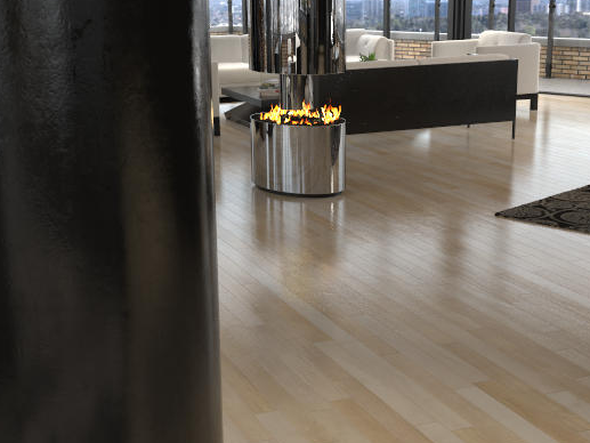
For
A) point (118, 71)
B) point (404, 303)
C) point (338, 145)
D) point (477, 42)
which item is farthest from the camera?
point (477, 42)

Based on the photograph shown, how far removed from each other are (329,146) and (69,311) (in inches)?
203

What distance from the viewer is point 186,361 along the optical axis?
2.34 metres

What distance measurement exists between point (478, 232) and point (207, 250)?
424 cm

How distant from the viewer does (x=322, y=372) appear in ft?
13.7

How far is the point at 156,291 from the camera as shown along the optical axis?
88.7 inches

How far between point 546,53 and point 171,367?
11434 millimetres

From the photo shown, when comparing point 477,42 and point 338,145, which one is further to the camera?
point 477,42

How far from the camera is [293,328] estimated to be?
4697 millimetres

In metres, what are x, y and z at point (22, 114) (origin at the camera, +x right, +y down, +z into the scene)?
(-0.58, -0.23, 2.13)

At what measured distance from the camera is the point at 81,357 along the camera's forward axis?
2.25 metres

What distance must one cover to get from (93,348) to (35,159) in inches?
17.5

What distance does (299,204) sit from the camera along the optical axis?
23.5 ft

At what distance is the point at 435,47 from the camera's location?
12.0m

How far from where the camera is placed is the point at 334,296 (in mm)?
5154

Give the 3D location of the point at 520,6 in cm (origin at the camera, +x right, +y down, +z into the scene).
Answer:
(287, -274, 1308)

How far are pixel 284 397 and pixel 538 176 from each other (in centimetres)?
463

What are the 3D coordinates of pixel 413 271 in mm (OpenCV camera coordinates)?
(649, 274, 5569)

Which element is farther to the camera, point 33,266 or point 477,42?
point 477,42

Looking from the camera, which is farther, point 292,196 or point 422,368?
point 292,196

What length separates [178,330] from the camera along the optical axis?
2.30 metres

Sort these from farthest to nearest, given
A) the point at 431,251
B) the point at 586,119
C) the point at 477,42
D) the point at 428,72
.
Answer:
the point at 477,42 → the point at 586,119 → the point at 428,72 → the point at 431,251

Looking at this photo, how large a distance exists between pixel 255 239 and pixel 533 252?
1.67 metres
